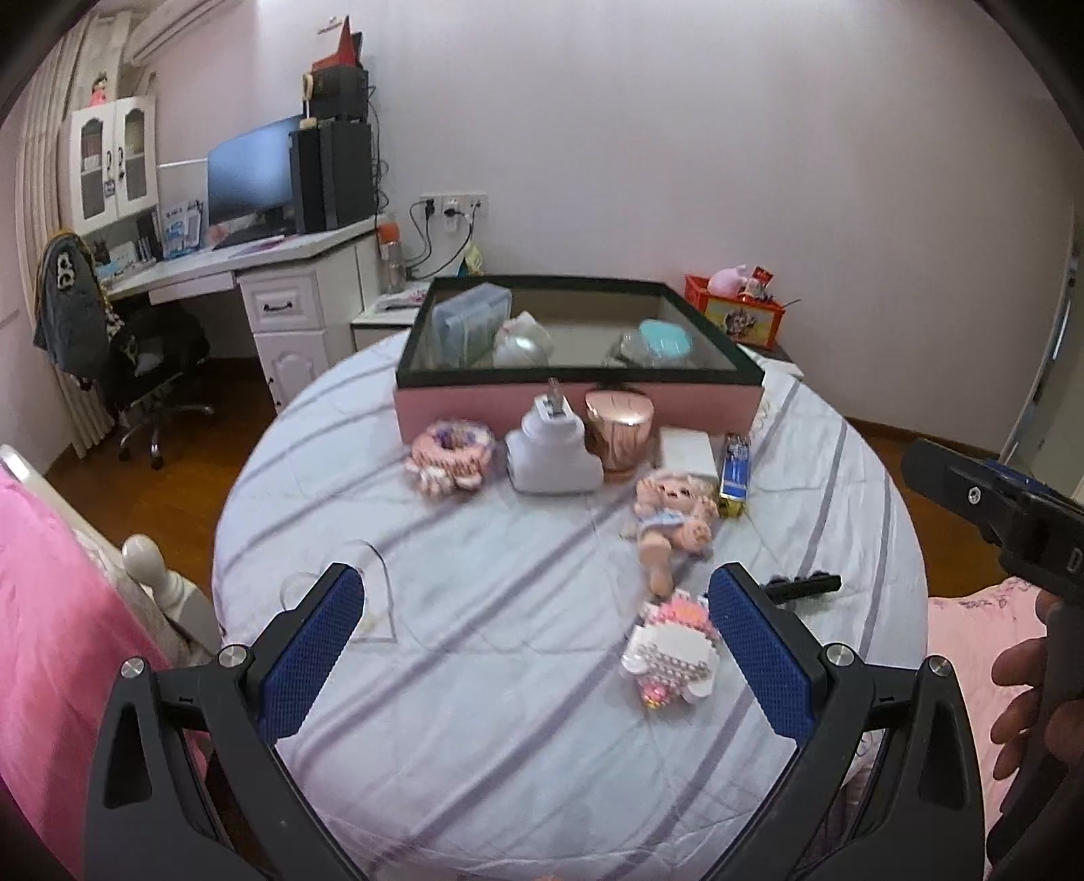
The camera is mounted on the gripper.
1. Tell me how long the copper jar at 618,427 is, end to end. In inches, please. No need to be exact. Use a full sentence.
Physically, the copper jar at 618,427 is about 2 inches in length.
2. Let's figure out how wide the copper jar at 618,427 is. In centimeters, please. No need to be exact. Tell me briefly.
In reality, the copper jar at 618,427 is 4 centimeters wide.
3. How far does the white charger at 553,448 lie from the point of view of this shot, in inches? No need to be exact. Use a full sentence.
Measured from the camera, the white charger at 553,448 is 10 inches away.
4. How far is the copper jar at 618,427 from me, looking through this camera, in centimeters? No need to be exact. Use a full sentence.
From the lens, the copper jar at 618,427 is about 25 centimeters away.
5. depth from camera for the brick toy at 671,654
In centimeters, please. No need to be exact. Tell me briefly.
The brick toy at 671,654 sits 15 centimeters from the camera.
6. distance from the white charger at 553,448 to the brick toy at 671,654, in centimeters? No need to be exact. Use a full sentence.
Measured in 3D, the distance from the white charger at 553,448 to the brick toy at 671,654 is 14 centimeters.
